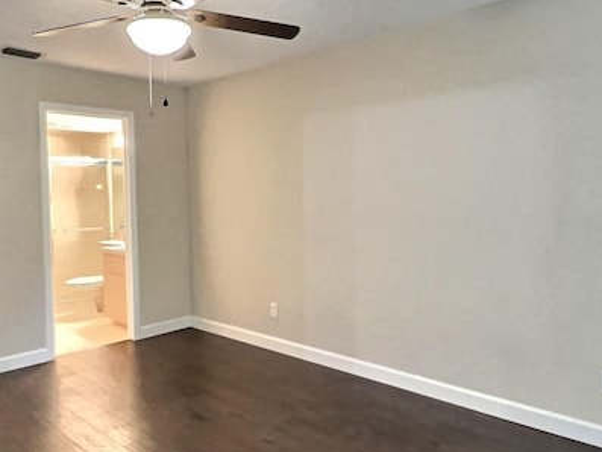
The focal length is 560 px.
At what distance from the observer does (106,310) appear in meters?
5.81

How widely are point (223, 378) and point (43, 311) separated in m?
1.57

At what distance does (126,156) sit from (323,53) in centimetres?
201

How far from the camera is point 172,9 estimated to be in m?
2.25

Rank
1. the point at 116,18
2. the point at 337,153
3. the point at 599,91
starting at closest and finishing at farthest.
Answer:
the point at 116,18 < the point at 599,91 < the point at 337,153

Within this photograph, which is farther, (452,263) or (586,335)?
(452,263)

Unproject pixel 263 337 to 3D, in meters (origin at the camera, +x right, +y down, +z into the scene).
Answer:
(-0.33, 0.95, 4.76)

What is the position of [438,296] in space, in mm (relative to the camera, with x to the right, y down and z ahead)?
(862, 441, 3559)

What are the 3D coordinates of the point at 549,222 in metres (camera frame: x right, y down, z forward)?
(1.33, -0.02, 3.05)

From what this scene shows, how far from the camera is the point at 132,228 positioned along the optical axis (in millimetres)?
4917

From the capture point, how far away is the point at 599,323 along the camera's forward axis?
114 inches

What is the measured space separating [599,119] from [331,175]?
71.5 inches

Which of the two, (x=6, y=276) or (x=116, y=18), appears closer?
(x=116, y=18)

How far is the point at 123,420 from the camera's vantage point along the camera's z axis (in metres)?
3.26

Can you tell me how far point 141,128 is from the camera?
496 cm

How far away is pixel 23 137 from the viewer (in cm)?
418

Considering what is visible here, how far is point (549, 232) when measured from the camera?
305 centimetres

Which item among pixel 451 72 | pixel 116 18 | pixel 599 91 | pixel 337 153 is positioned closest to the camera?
pixel 116 18

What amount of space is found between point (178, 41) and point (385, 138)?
5.96ft

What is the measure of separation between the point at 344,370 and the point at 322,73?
219 centimetres

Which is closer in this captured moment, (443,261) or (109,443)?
(109,443)

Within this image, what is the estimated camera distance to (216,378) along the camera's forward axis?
13.1 ft

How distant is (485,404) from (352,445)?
0.93 m
